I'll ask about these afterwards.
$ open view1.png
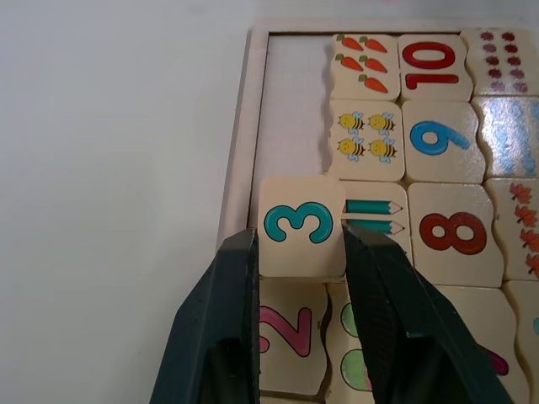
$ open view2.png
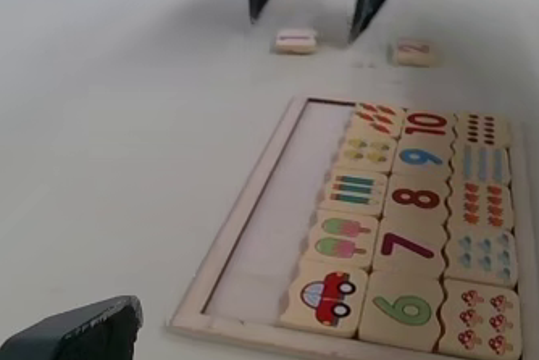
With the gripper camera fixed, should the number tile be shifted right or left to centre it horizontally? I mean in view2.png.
Left

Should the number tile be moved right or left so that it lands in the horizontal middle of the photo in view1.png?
Left

